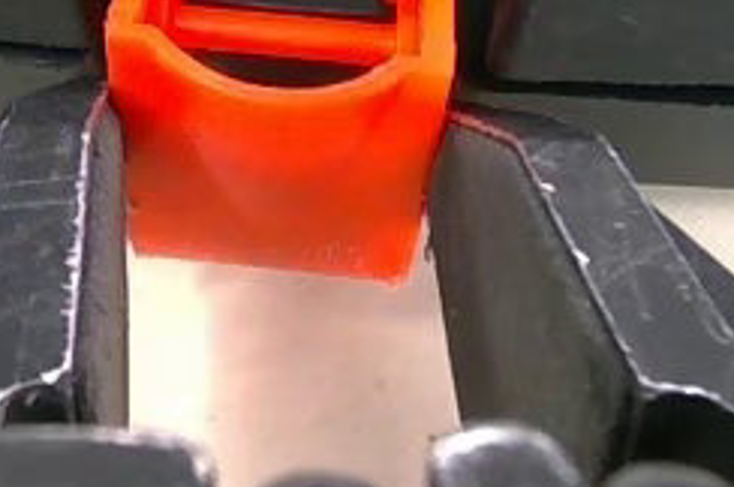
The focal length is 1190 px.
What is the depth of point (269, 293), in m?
0.13
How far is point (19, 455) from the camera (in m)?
0.05
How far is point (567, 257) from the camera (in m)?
0.07
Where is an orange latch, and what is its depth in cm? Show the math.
Position in the image: (248, 172)
Opposite edges: (109, 82), (443, 120)
Apparent size = sqrt((443 - 109)^2 + (120 - 82)^2) = 336 px
Real size ≈ 2.5 cm
Distance from the camera = focal length * real size / apparent size = 1190 * 2.5 / 336 = 8.9 cm
